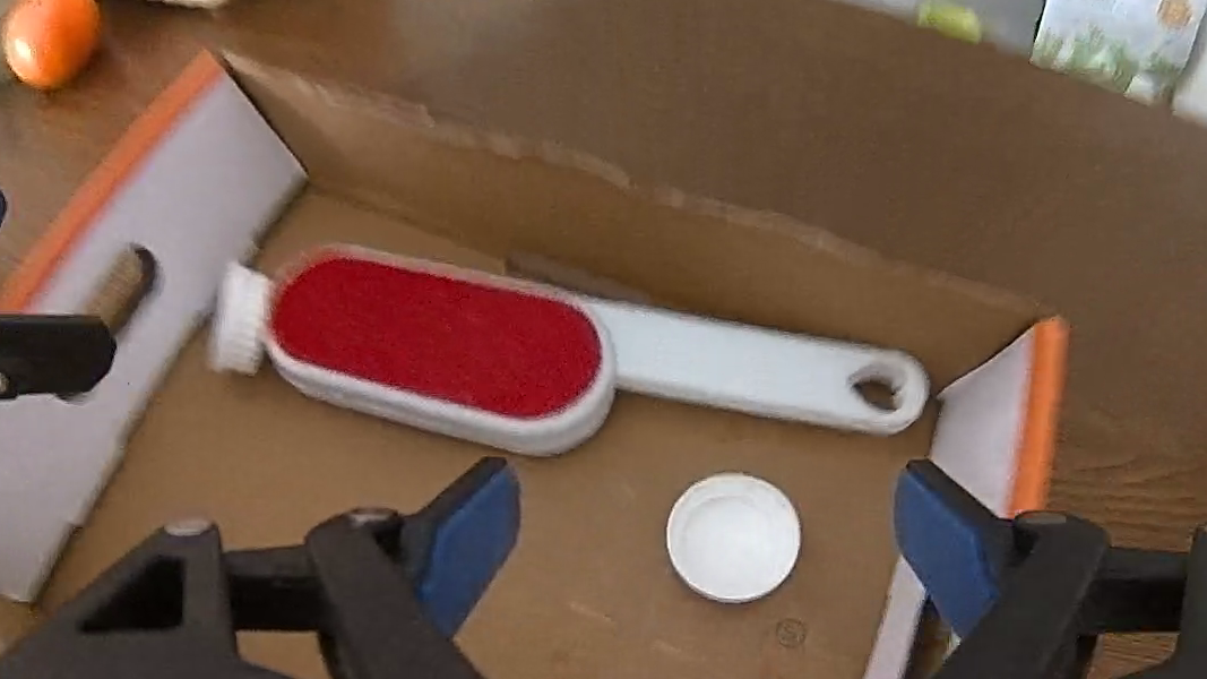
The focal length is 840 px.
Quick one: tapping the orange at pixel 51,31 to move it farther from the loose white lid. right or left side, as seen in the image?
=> Right.
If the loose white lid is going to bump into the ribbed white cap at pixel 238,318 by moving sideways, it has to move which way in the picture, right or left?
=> Left.
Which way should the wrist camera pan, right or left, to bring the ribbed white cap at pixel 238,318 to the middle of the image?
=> Left.
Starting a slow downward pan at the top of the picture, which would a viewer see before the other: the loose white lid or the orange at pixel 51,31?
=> The orange.
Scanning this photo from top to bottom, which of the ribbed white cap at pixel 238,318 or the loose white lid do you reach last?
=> The loose white lid.
